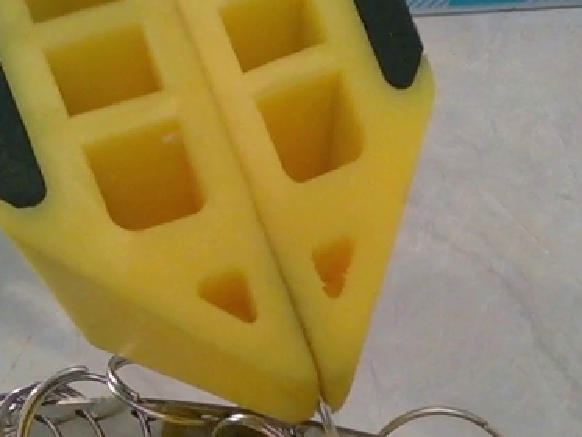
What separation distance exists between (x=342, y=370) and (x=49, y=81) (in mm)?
44

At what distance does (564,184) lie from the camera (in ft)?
1.542

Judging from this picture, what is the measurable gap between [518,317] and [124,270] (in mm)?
366

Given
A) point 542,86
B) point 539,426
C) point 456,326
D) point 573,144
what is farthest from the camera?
point 542,86

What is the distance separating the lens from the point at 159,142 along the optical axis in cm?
6.6

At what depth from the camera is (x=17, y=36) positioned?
0.214ft

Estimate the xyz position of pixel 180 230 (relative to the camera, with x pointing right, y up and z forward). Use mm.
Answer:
(-12, -1, 64)

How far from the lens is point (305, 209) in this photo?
0.066 metres

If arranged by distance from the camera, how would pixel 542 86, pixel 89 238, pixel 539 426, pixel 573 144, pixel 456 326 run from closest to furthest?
pixel 89 238 < pixel 539 426 < pixel 456 326 < pixel 573 144 < pixel 542 86

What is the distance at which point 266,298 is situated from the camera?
64 millimetres

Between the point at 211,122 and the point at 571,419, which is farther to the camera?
the point at 571,419

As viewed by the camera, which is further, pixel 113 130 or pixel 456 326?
pixel 456 326

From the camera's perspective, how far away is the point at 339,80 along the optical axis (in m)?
0.071

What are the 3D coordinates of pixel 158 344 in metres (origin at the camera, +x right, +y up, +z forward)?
(-0.015, -0.014, 0.066)

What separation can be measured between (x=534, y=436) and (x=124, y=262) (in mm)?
330

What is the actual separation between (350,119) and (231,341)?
0.028 m

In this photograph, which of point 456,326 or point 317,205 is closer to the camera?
point 317,205

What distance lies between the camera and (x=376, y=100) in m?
0.071

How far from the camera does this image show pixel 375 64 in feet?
0.235

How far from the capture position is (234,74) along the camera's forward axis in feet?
0.222

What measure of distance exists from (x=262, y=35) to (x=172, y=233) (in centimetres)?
2.6

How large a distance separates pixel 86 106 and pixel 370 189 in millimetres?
33

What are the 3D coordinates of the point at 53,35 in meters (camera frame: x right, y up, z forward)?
(-0.025, 0.019, 0.065)
